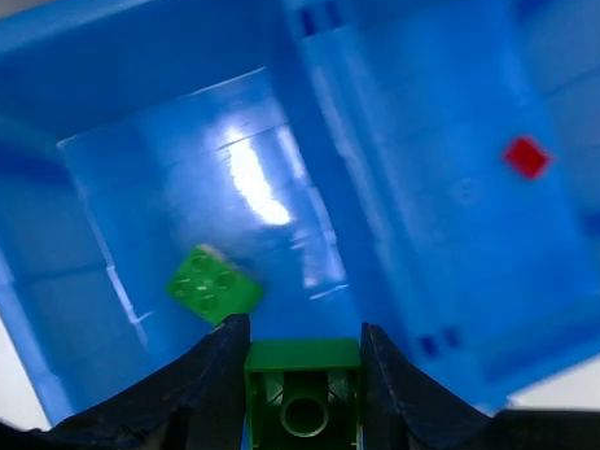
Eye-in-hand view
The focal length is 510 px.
1. To pan the camera from the small green plastic brick at (302, 414) toward the loose green brick at (211, 285), which way should it turn, left or right?
Left
2. To reach the loose green brick at (211, 285) starting at the small green plastic brick at (302, 414), which would be the wrong way to move in the image, right or left?
Right
